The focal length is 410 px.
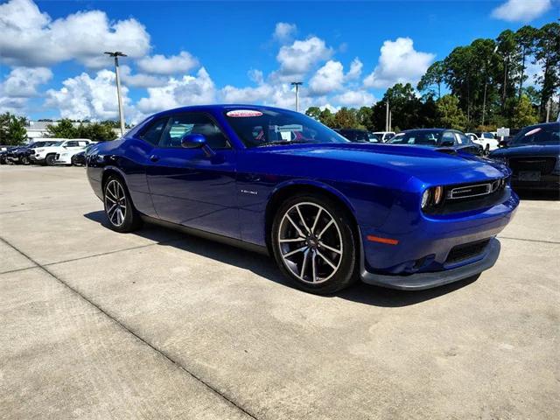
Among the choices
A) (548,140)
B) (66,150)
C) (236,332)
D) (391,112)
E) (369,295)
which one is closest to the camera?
(236,332)

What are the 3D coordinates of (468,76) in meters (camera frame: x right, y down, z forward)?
(35.26, -24.95, 77.19)

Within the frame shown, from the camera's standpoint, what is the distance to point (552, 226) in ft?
16.4

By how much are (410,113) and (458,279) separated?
7381 cm

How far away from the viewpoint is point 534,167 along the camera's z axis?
6707 millimetres

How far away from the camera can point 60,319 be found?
2.60 metres

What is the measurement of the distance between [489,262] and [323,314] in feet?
3.98

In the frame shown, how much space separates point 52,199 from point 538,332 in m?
8.68

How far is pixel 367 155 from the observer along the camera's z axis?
2.84m

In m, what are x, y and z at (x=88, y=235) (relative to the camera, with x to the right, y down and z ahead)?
(-2.27, 0.31, 4.91)

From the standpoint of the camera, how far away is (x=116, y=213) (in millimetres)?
5012

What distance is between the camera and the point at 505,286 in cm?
304

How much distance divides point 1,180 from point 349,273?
49.9 feet

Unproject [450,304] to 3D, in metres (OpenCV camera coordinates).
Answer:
(1.12, 0.62, 2.72)

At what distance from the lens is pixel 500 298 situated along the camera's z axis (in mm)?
2816

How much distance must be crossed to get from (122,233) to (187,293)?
2.37 meters

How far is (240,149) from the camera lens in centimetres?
330

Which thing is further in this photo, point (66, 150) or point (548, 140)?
point (66, 150)

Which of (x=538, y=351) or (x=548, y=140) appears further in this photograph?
(x=548, y=140)

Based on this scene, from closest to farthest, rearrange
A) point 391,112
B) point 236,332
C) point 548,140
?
point 236,332
point 548,140
point 391,112

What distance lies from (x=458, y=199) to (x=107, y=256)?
3169 millimetres

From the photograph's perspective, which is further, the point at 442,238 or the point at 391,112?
the point at 391,112

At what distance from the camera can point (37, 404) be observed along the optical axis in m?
1.79
